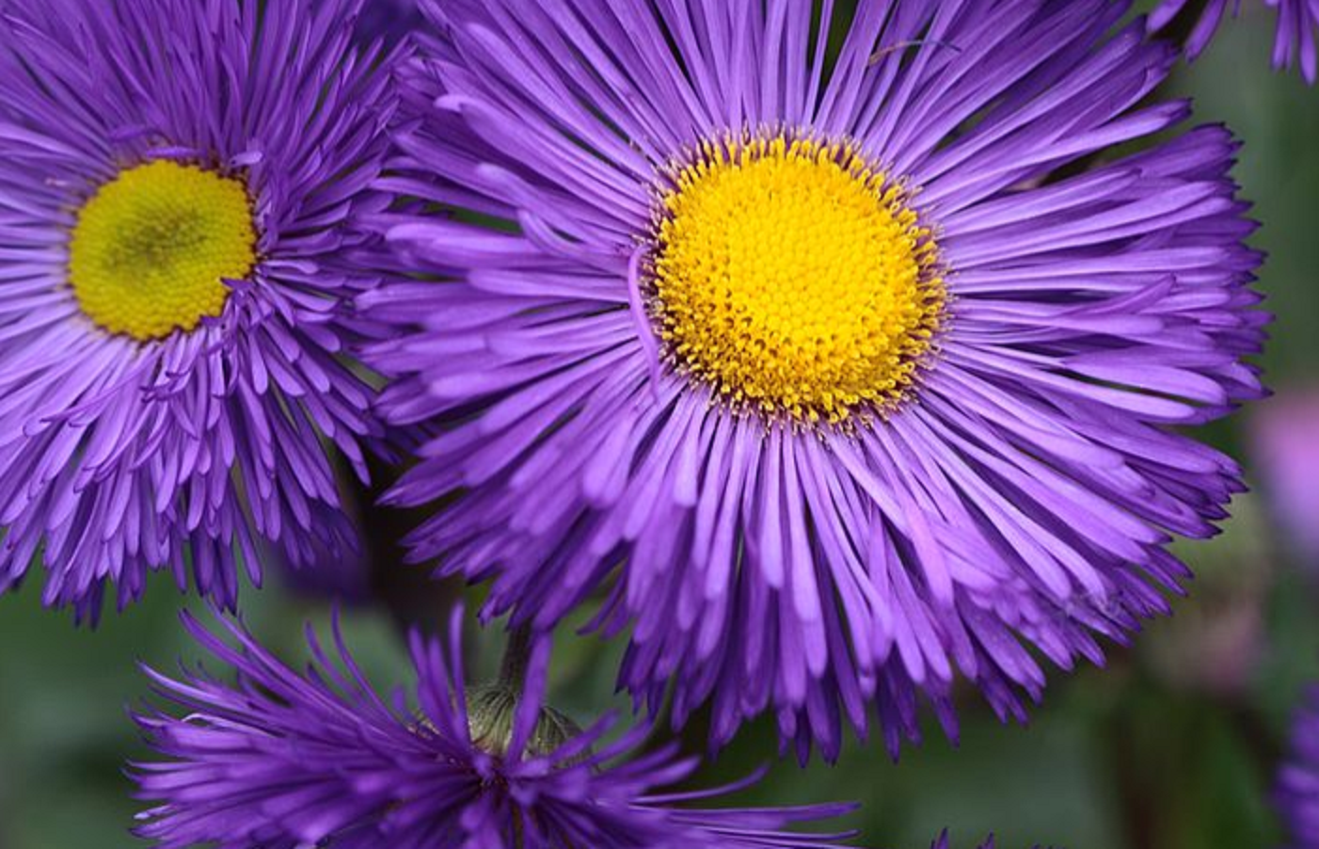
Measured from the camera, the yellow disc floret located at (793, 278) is 14.1 centimetres away.
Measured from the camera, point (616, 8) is 13.4 centimetres away.
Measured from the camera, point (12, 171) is 14.6 centimetres away.
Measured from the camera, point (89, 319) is 14.7 centimetres away.
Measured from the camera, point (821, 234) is 14.2 centimetres away.
